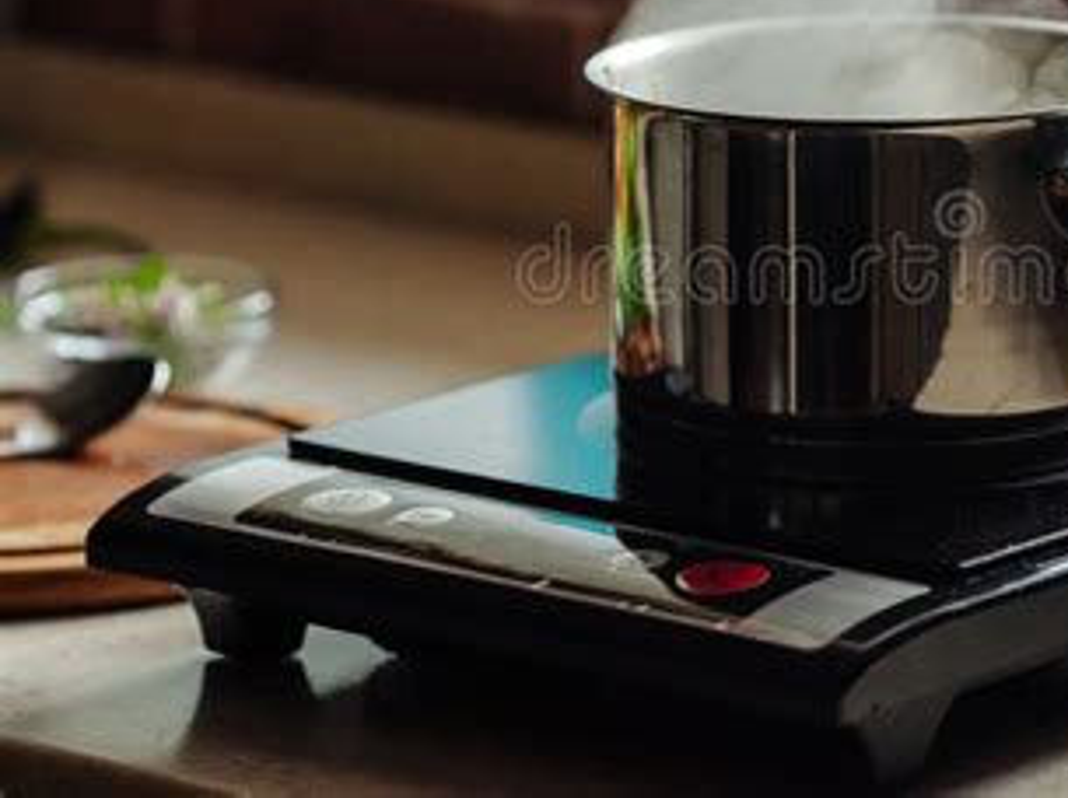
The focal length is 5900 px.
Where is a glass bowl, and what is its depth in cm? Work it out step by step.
Pixel: (148, 313)
Edges: (15, 302), (274, 320)
Size in the image = √((274 - 15)² + (320 - 302)²) = 260 px
True size ≈ 8.9 cm
Distance from the camera = focal length × true size / size in the image = 5900 × 8.9 / 260 = 202.0 cm
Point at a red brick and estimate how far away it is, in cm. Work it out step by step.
Pixel: (386, 43)
Edges: (197, 12), (569, 75)
Size in the image = √((569 - 197)² + (75 - 12)²) = 377 px
True size ≈ 15.0 cm
Distance from the camera = focal length × true size / size in the image = 5900 × 15.0 / 377 = 234.7 cm
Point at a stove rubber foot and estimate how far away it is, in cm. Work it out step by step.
Pixel: (246, 628)
Edges: (190, 603), (299, 645)
Size in the image = √((299 - 190)² + (645 - 603)²) = 117 px
True size ≈ 3.3 cm
Distance from the camera = focal length × true size / size in the image = 5900 × 3.3 / 117 = 166.4 cm
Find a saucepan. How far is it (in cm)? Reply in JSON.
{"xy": [936, 222], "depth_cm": 161.2}
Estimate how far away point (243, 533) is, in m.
1.646
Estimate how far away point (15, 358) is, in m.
2.034
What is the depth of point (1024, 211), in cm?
161.7
